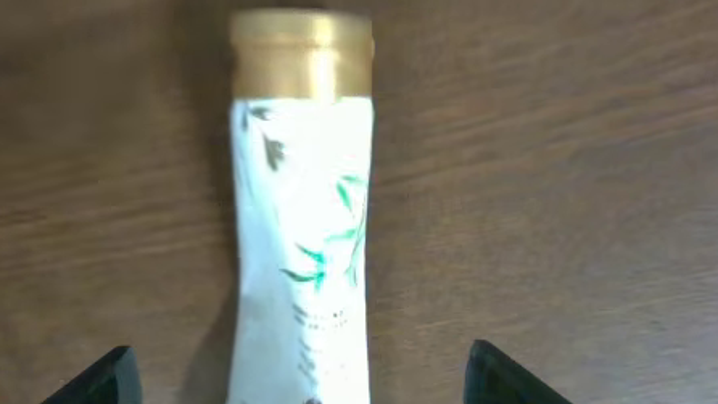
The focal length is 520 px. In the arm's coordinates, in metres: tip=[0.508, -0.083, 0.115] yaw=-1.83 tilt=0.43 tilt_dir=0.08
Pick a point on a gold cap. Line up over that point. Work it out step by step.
Gold cap: pixel (303, 53)
Going straight down, the gripper lands at: (336, 281)
Error right in the image ≈ -0.010 m
Error up in the image ≈ 0.071 m
Image right, in the arm's axes = (cos(yaw), sin(yaw)) = (cos(-1.83), sin(-1.83)) = (-0.256, -0.967)
Image up, in the arm's axes = (-sin(yaw), cos(yaw)) = (0.967, -0.256)
Move = error right × image right + error up × image up = -0.010 × (-0.256, -0.967) + 0.071 × (0.967, -0.256) = (0.071, -0.009) m
Target = tip + move = (0.508, -0.083) + (0.071, -0.009) = (0.579, -0.092) m
Length of the move = √(0.071² + (-0.009)²) = 0.072 m
Lined up to begin with (within 0.02 m)? 0.072 ≥ 0.02, so no
